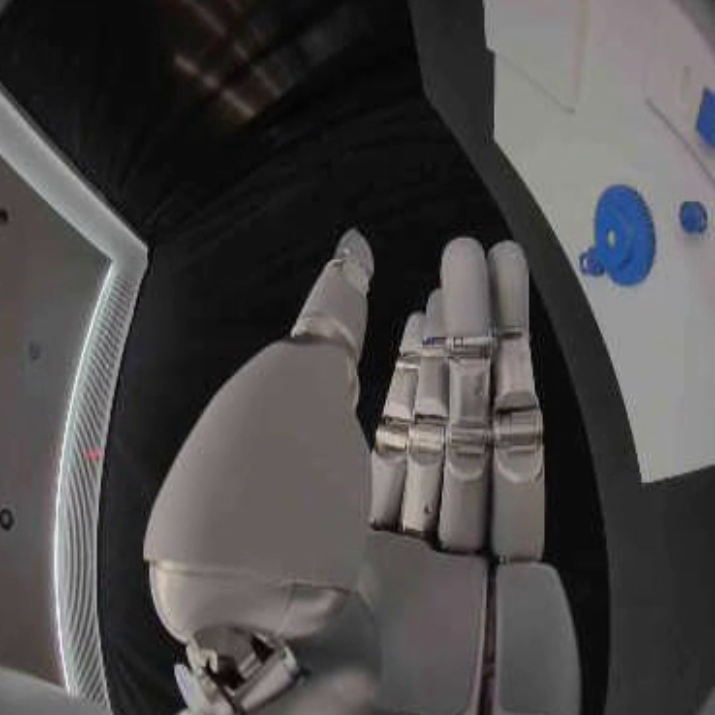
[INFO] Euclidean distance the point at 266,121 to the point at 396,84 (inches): 23.8
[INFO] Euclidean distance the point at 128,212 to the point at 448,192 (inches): 75.4
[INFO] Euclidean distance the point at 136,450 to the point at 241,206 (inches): 43.1
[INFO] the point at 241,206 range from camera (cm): 114.9
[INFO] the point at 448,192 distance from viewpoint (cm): 77.6
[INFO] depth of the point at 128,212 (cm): 127.6
